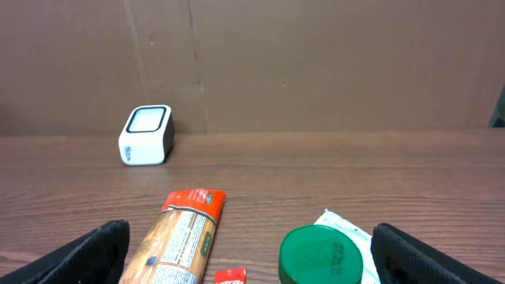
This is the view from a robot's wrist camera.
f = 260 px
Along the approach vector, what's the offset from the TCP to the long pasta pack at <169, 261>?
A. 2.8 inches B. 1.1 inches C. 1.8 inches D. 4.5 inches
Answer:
D. 4.5 inches
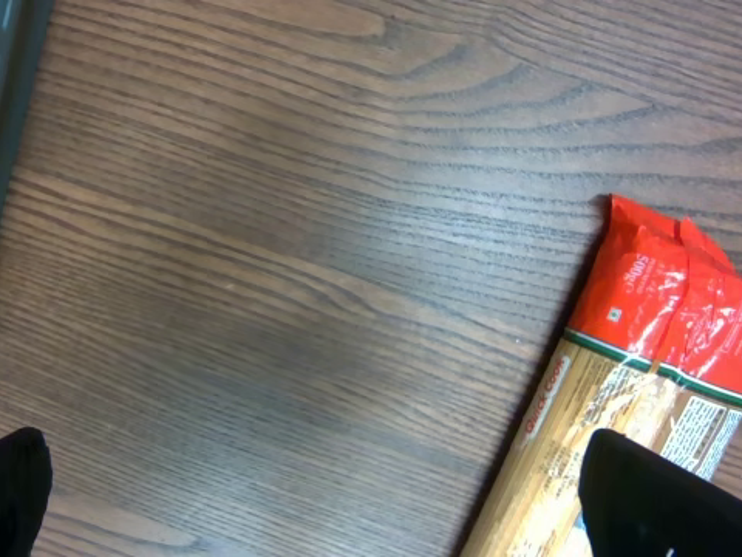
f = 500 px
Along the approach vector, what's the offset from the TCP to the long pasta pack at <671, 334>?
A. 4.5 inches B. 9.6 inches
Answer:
A. 4.5 inches
